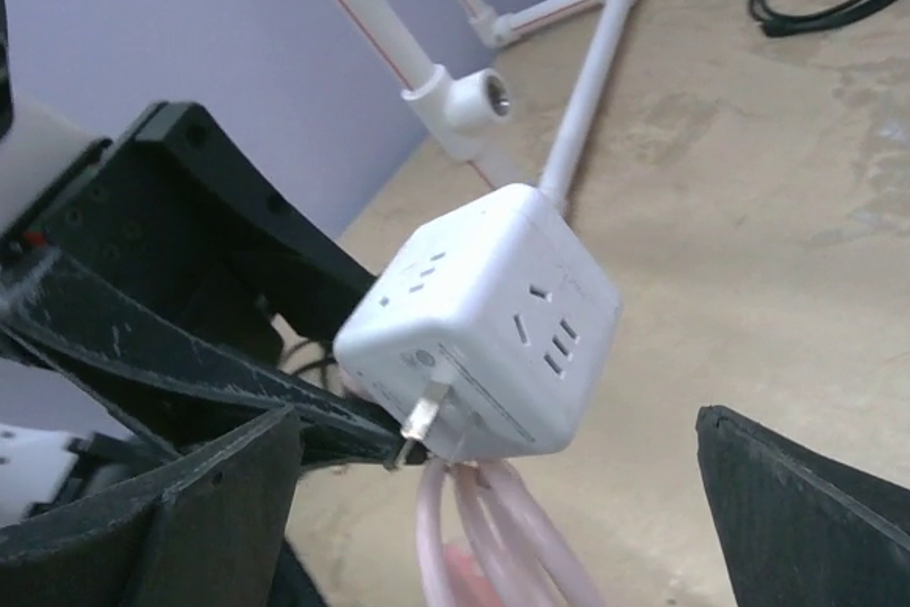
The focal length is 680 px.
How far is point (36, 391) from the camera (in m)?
0.67
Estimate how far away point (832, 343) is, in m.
0.37
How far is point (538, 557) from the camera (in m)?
0.20
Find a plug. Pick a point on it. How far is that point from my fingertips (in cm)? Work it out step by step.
Where the fingertips would meet: pixel (499, 408), depth ≈ 14.8 cm
Plug: pixel (474, 337), depth ≈ 16.4 cm
Ahead = object depth - fingertip depth = 16.4 - 14.8 = 1.6 cm
Right of the fingertips ≈ -0.6 cm
Down from the fingertips ≈ -1.4 cm
Total distance = √(ahead² + right² + down²) = √(1.6² + (-0.6)² + (-1.4)²) = 2.2 cm
